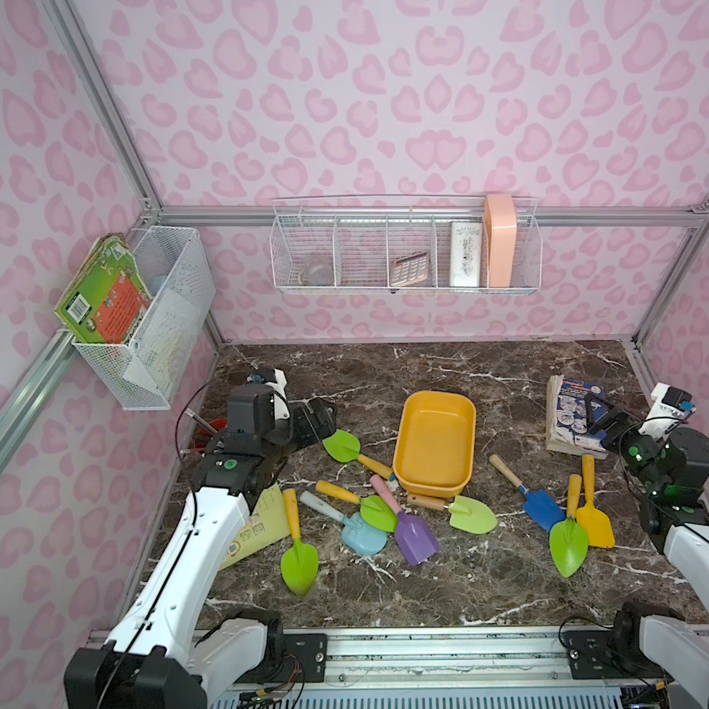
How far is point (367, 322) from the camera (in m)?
1.236
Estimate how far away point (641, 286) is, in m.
1.145
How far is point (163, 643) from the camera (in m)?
0.400
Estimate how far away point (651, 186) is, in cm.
94.7
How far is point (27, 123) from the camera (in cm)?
67.1
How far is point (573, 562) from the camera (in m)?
0.848
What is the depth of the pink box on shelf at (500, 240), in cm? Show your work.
True size ≈ 18.4 cm
Endpoints: (500, 193), (500, 288)
Size in pixels = 288 − 193 = 95 px
Focal length ≈ 440 px
Depth = focal length × true size ÷ size in pixels = 440 × 18.4 ÷ 95 = 85.2 cm
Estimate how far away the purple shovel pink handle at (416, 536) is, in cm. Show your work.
True size ≈ 9.5 cm
Endpoints: (404, 514), (427, 559)
Size in pixels = √((427 − 404)² + (559 − 514)²) = 51 px
Depth = focal length × true size ÷ size in pixels = 440 × 9.5 ÷ 51 = 82.0 cm
